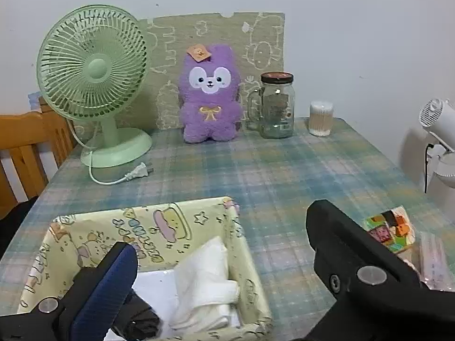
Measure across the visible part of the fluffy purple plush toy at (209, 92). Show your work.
Physical size ≈ 12.5 cm
Edge pixels: (180, 94), (236, 92)
Size in pixels = √((236 - 180)² + (94 - 92)²) = 56 px
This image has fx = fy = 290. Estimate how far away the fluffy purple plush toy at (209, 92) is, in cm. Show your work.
Depth = focal length × physical size / size in pixels = 290 × 12.5 / 56 = 64.7 cm
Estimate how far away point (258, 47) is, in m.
0.664
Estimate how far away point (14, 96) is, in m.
0.576
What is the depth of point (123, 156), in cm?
56.7
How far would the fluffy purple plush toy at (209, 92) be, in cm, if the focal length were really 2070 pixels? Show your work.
Depth = focal length × physical size / size in pixels = 2070 × 12.5 / 56 = 462.1 cm
